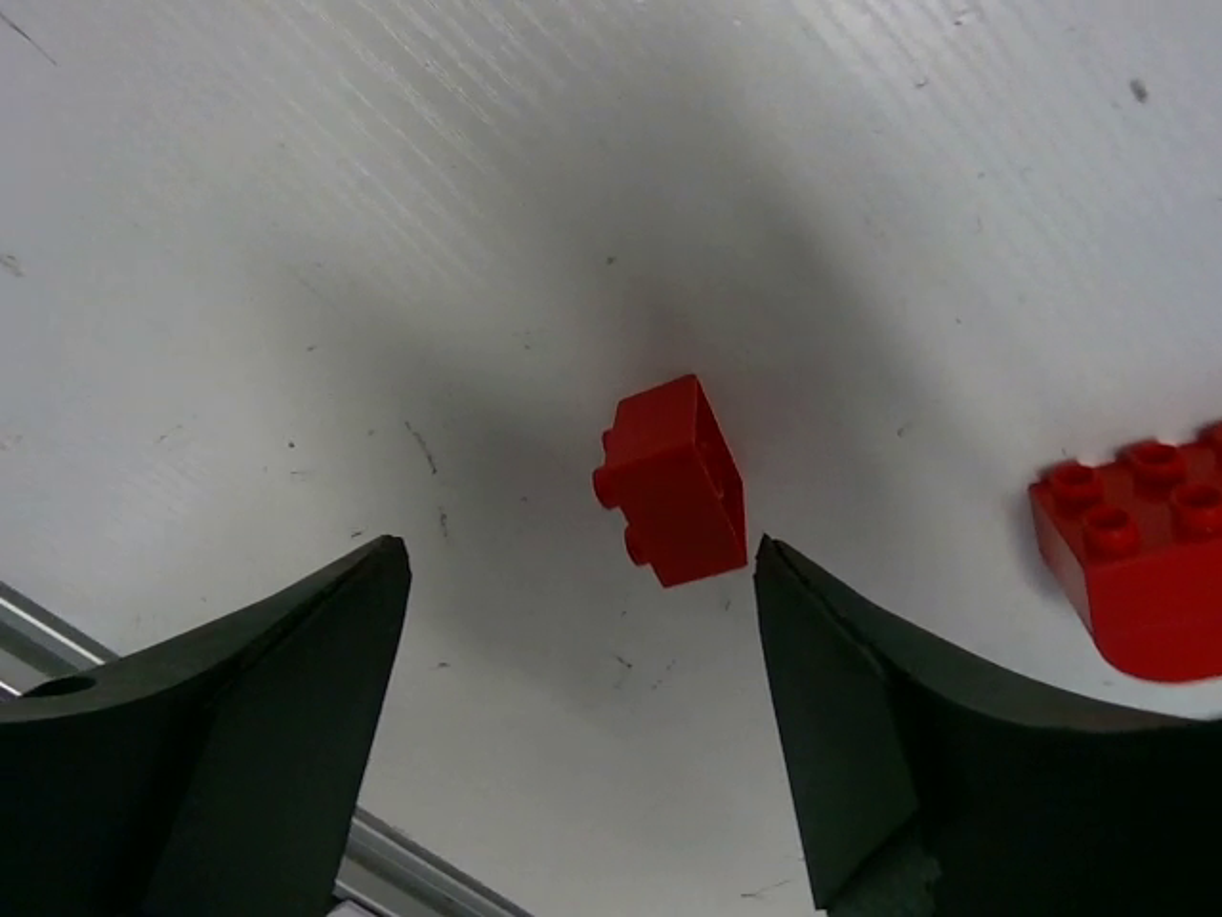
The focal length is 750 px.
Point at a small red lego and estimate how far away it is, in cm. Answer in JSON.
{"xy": [673, 478], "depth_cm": 14.5}
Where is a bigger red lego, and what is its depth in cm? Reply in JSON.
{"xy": [1142, 545], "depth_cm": 14.5}
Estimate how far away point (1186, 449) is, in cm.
16.1
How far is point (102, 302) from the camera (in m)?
0.17
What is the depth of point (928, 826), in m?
0.07
